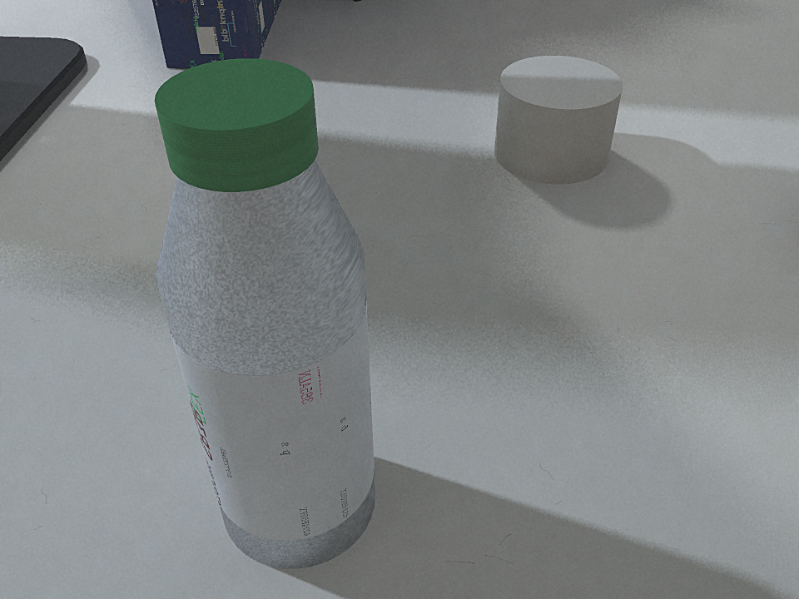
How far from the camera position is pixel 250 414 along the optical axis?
174 mm

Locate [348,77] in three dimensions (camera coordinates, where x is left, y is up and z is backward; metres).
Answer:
(0.030, 0.131, -0.455)

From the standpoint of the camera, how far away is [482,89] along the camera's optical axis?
44.3cm

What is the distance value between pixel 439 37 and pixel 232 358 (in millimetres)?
387

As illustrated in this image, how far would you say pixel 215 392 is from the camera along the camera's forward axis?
172 mm

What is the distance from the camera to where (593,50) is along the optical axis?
483mm

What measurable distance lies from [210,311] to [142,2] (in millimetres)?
470

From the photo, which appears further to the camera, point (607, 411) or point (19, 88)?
point (19, 88)

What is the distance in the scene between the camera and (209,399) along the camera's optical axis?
0.577 ft

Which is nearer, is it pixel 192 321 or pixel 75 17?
pixel 192 321

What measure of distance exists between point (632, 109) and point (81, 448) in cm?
32.8

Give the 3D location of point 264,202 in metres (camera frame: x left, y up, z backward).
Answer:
(0.026, 0.019, -0.148)

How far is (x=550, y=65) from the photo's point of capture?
0.376 m

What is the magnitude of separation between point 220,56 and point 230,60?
32.6cm

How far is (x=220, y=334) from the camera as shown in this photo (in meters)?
0.158

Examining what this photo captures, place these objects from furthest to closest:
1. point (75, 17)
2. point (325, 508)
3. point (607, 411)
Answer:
point (75, 17) > point (607, 411) > point (325, 508)

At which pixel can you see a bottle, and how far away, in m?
[267,311], 0.156 m

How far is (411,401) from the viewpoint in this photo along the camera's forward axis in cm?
26.5
